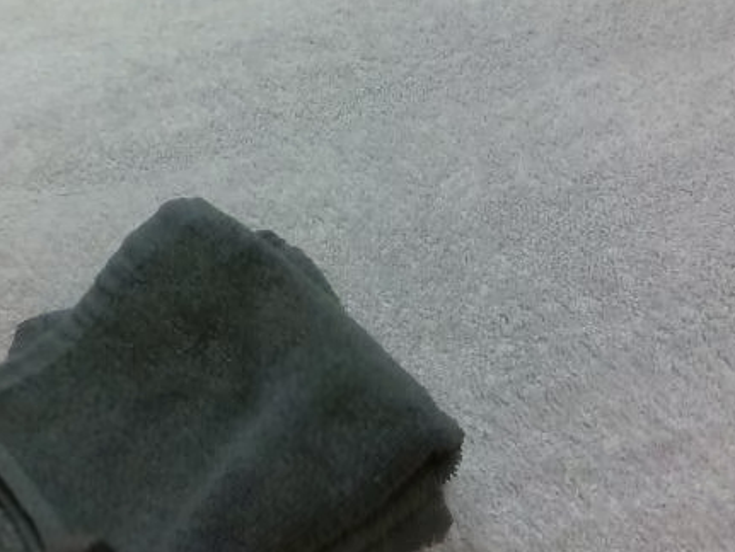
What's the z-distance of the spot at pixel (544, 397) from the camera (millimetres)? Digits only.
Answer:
375
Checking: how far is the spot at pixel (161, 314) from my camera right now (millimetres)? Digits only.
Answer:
352
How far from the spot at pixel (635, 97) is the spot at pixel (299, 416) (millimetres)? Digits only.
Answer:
244
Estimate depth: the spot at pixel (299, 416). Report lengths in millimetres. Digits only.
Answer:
320
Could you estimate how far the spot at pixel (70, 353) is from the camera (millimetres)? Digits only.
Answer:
352
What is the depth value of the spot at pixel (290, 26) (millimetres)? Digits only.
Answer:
558
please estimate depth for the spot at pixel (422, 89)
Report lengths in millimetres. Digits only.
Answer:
505
